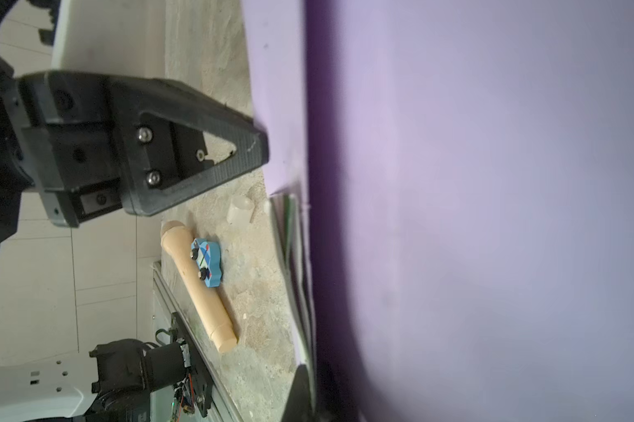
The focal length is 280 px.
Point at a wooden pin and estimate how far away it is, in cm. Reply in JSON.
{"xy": [200, 289], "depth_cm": 38.0}
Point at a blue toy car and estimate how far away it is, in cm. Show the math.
Pixel: (206, 261)
Opposite edges: (205, 239), (208, 287)
Size in the image = √((208 − 205)² + (287 − 239)²) = 48 px
Physical size ≈ 6.2 cm
Depth = focal length × physical size ÷ size in the image = 280 × 6.2 ÷ 48 = 36.2 cm
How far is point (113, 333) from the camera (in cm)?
71.0
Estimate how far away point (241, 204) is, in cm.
33.3
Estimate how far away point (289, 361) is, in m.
0.27
